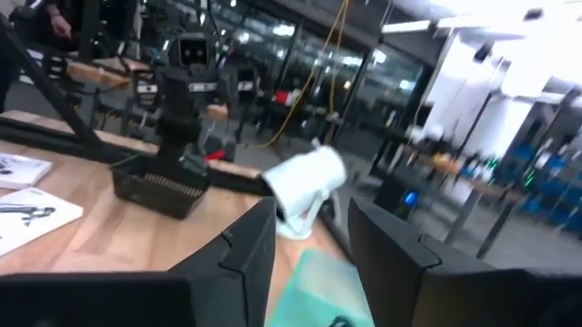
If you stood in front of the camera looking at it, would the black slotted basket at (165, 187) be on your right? yes
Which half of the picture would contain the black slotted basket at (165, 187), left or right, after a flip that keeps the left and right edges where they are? left
